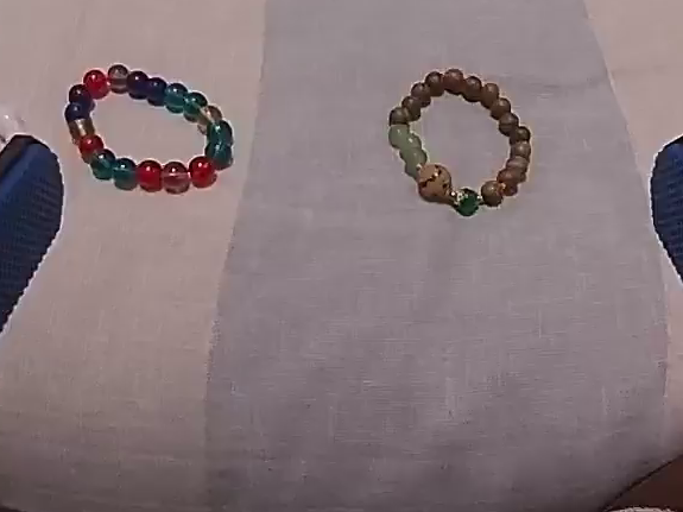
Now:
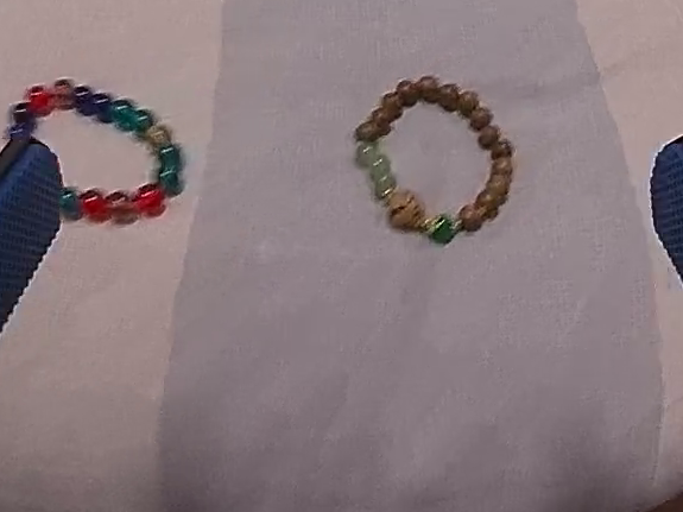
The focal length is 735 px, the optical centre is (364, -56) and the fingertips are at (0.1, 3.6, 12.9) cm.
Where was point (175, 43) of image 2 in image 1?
[221, 36]
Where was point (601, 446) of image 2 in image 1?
[612, 400]
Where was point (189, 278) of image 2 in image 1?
[237, 242]
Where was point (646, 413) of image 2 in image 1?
[652, 371]
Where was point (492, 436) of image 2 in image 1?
[513, 389]
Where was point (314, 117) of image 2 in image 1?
[350, 102]
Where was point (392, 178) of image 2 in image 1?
[422, 155]
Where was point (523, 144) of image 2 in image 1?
[539, 131]
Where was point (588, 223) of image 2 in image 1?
[599, 203]
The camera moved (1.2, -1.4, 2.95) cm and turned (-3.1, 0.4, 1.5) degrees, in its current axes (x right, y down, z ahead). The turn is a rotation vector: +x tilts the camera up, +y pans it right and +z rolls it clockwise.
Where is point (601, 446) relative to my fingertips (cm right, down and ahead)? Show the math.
Match in image 1: (612, 400)
Lens distortion: too large to triangulate
Depth by eye ≈ 16.6 cm
Right of the camera ≈ 6.8 cm
Down from the camera ≈ 14.4 cm
Offset = (right, down, depth) - fingertips = (6.8, 14.4, 16.6) - (0.1, 3.6, 12.9) = (6.7, 10.8, 3.7) cm
If I closed now, would that point be between the fingertips? no
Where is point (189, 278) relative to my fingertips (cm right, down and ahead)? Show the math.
Match in image 1: (237, 242)
Lens distortion: too large to triangulate
Depth by eye ≈ 20.4 cm
Right of the camera ≈ -5.4 cm
Down from the camera ≈ 10.3 cm
Offset = (right, down, depth) - fingertips = (-5.4, 10.3, 20.4) - (0.1, 3.6, 12.9) = (-5.5, 6.7, 7.5) cm
If I closed now, would that point be between the fingertips? no
